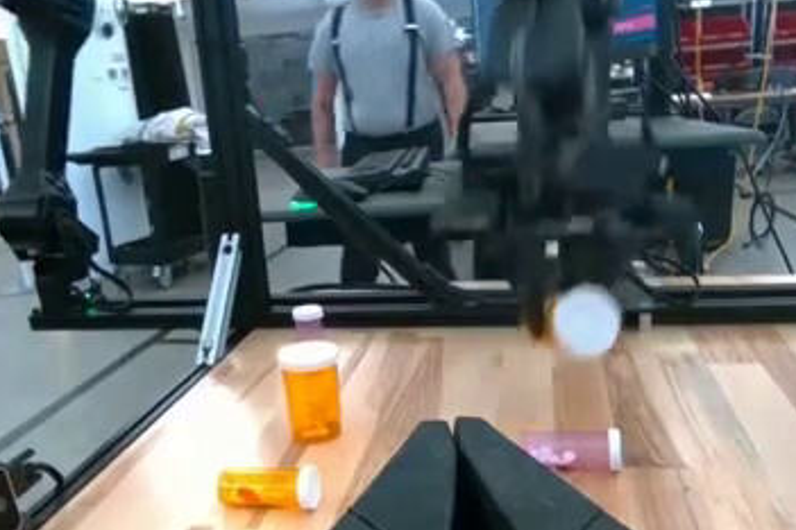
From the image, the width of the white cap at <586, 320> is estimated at 0.046 m.
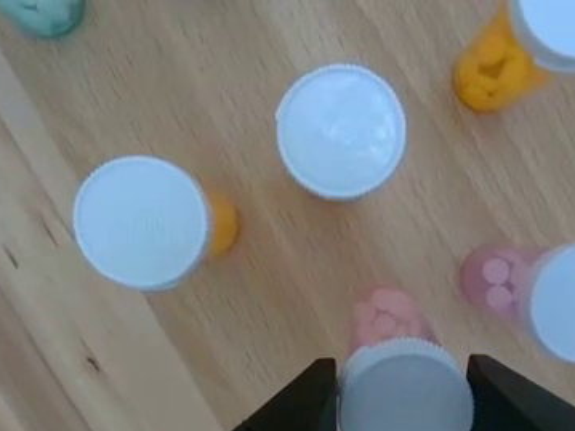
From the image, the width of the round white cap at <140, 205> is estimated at 0.026 m.
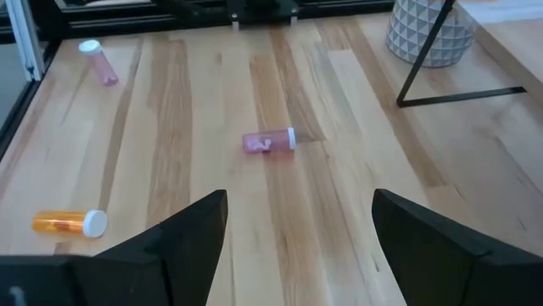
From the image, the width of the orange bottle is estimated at 0.022 m.
